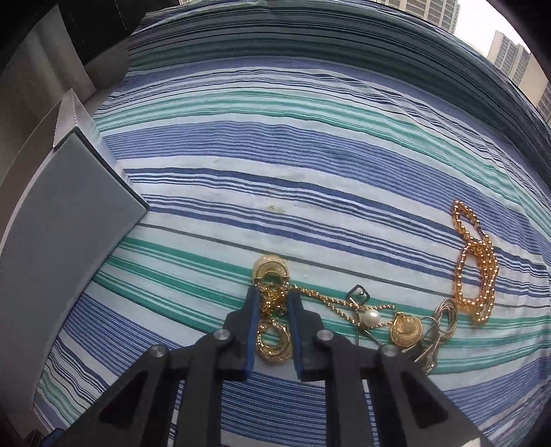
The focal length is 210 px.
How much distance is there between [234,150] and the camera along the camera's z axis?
172mm

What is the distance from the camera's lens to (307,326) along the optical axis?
0.088 metres

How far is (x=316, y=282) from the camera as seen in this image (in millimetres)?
127

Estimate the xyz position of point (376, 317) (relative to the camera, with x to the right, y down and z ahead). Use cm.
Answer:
(6.5, 5.0, 11.5)

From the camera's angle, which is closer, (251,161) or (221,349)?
(221,349)

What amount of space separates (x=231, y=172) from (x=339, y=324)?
0.449 ft

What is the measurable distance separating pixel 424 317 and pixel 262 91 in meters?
0.274

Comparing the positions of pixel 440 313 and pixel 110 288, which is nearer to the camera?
pixel 440 313

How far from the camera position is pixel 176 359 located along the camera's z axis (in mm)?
67

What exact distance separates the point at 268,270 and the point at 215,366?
0.245 feet

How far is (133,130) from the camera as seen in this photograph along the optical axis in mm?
207

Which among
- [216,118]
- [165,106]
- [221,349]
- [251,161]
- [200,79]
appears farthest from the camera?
[200,79]

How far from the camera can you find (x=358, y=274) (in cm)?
12.7

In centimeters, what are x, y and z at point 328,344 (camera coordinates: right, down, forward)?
(2.2, 4.1, 7.3)

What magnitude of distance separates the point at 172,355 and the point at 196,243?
0.284 feet

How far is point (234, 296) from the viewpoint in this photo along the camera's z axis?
12.8 cm

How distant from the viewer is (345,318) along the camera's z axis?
11.8cm

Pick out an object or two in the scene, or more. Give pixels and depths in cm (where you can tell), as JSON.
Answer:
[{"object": "gold disc earring", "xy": [407, 330], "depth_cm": 10.9}, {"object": "gold bead necklace", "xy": [475, 268]}]
